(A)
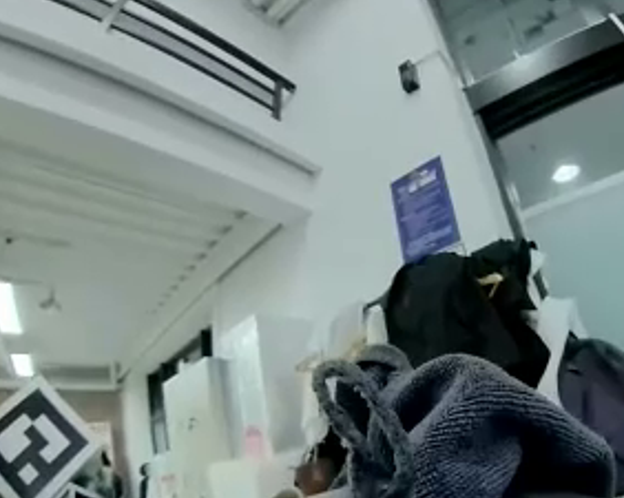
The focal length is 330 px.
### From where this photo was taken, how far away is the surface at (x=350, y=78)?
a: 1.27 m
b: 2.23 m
b

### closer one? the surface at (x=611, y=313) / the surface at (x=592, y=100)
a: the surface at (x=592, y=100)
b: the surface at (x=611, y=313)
b

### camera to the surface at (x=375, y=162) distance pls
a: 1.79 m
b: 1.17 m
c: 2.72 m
a

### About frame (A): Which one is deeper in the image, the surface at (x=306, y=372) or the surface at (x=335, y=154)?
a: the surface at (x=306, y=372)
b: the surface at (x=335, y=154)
b

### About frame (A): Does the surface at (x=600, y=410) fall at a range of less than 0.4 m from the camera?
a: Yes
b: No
b

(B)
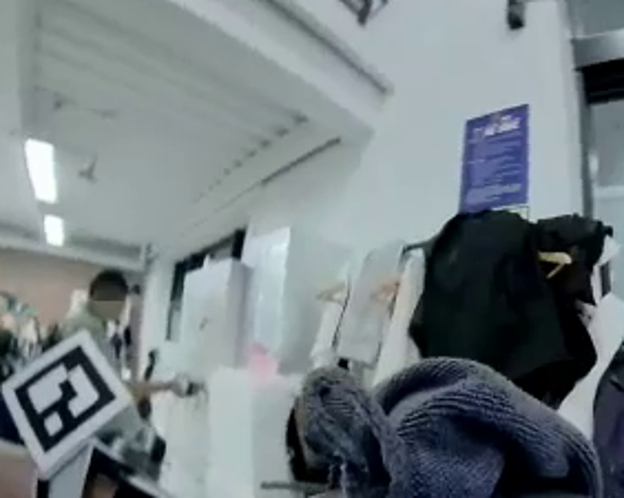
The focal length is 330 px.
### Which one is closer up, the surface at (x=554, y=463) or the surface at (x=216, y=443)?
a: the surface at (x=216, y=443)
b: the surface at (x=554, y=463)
b

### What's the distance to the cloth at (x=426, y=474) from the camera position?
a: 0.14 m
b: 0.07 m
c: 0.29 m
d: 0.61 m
b

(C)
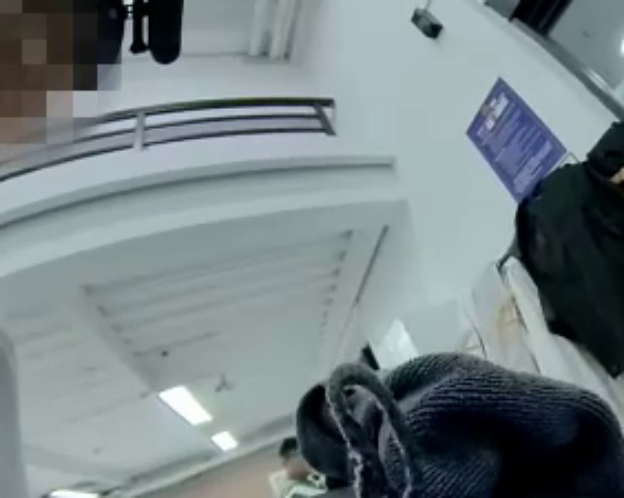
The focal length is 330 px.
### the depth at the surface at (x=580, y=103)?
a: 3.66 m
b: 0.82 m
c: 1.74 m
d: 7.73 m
b

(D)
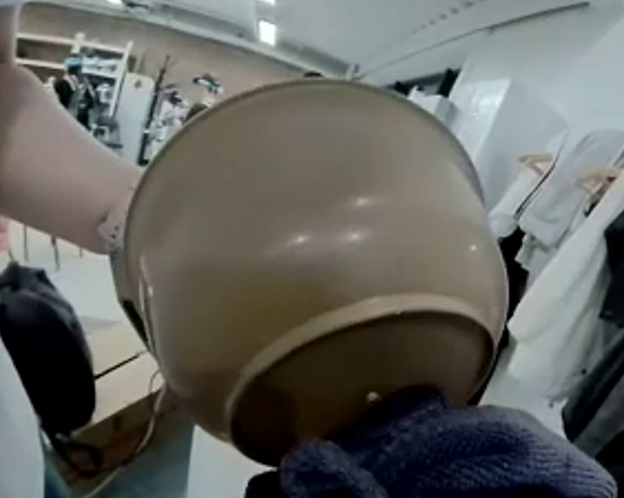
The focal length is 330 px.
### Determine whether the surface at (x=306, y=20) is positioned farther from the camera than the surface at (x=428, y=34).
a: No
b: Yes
b

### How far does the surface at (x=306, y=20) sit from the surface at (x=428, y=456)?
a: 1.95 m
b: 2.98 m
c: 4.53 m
c

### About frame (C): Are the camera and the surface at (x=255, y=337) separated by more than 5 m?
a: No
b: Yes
a

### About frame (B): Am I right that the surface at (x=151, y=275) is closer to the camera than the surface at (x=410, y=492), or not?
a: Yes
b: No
b

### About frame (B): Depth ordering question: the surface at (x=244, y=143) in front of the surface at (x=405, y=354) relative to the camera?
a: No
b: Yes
a

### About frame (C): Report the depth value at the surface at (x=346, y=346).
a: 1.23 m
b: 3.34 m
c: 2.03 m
b

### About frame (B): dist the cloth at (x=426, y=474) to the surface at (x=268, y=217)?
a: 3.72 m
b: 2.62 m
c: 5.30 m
b

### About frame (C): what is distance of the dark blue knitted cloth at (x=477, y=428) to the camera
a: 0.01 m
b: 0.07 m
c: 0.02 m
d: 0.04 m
b

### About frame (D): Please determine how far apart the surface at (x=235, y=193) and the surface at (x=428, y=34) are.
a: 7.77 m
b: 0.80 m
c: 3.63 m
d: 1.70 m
c

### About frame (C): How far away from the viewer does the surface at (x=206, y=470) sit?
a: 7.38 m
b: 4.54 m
b

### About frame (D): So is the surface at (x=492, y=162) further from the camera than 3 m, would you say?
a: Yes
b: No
b

